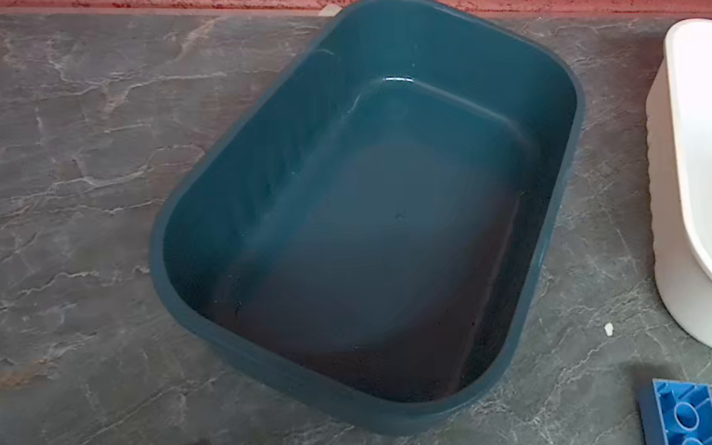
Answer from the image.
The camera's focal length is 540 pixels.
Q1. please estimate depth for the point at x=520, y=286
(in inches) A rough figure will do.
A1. 10 inches

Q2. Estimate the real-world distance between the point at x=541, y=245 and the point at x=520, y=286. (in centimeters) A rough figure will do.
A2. 2 centimeters

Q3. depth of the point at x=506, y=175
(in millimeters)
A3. 353 millimeters

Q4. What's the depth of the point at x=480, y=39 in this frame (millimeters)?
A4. 348 millimeters

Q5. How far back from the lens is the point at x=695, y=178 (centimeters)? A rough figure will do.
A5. 36 centimeters

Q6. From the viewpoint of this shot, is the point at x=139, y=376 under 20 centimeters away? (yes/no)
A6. no

